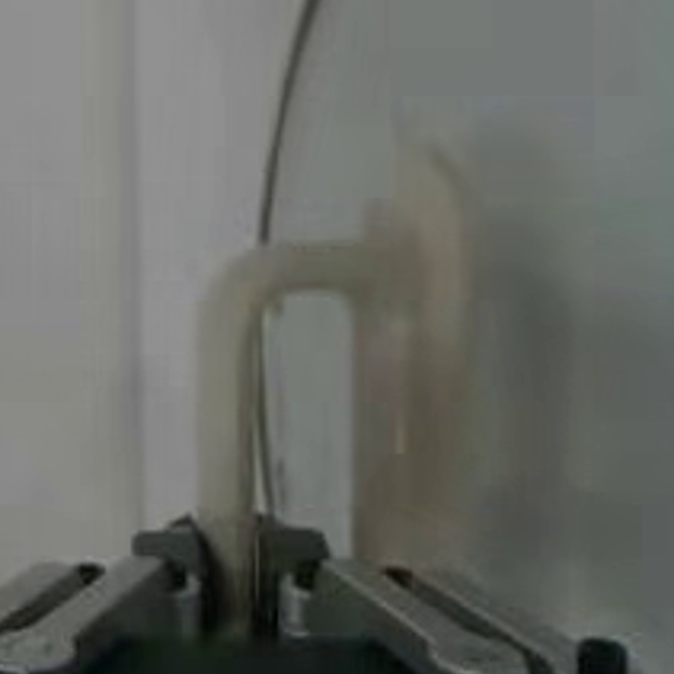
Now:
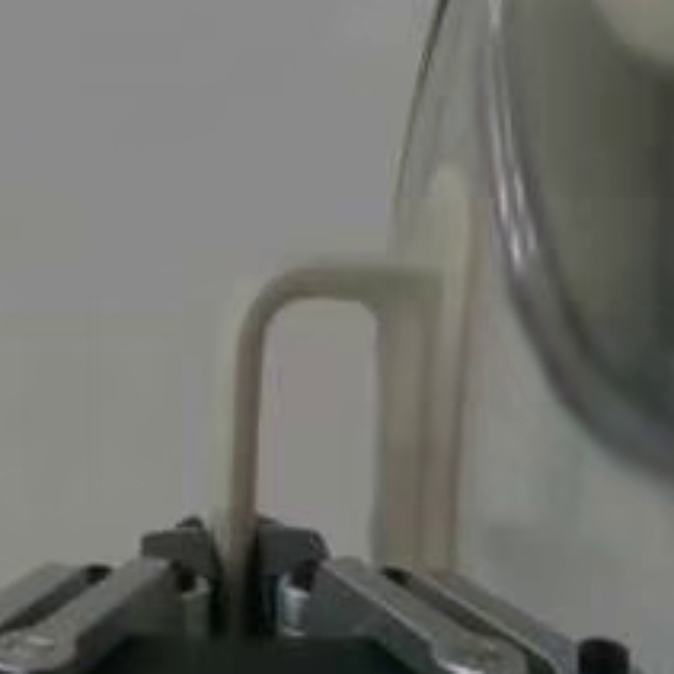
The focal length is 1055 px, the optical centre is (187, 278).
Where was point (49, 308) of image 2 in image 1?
out of view
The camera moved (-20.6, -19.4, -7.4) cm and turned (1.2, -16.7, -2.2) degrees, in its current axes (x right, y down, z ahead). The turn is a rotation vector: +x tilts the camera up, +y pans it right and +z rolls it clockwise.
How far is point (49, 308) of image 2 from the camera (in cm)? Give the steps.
In image 1: out of view, so can't triangulate
Estimated depth: about 58.8 cm
